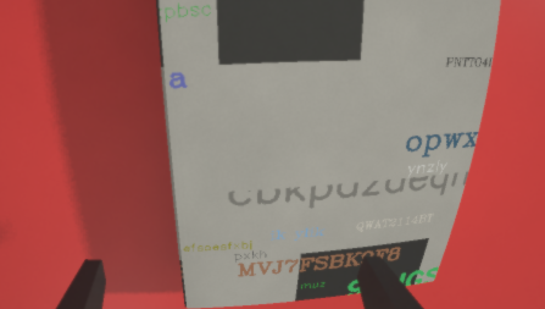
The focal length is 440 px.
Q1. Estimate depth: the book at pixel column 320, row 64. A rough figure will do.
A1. 14 cm.

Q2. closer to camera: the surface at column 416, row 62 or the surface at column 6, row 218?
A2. The surface at column 416, row 62.

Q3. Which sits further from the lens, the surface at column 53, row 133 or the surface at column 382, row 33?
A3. The surface at column 53, row 133.

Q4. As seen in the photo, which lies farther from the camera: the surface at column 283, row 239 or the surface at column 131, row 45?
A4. The surface at column 283, row 239.

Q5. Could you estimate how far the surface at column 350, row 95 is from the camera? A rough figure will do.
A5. 15 cm.

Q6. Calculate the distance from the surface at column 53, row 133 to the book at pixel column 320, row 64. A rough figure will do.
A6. 11 cm.

